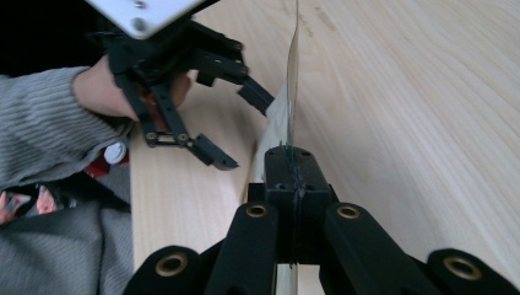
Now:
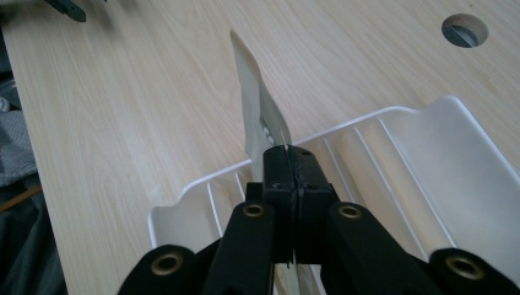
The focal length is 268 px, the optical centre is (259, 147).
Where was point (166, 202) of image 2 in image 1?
out of view
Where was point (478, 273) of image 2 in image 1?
on the gripper
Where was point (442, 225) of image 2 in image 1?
out of view
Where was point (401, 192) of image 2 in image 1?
out of view
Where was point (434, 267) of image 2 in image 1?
on the gripper
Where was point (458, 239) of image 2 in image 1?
out of view
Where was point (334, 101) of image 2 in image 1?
out of view
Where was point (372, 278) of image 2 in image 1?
on the gripper
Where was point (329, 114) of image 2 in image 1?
out of view
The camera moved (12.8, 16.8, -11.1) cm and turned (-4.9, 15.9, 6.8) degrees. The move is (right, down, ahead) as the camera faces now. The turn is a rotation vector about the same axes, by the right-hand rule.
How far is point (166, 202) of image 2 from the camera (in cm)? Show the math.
In image 1: out of view, so can't triangulate
Depth ≈ 28.3 cm
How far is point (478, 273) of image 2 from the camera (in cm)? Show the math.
In image 1: it moves with the camera, so can't triangulate
Depth ≈ 5.4 cm
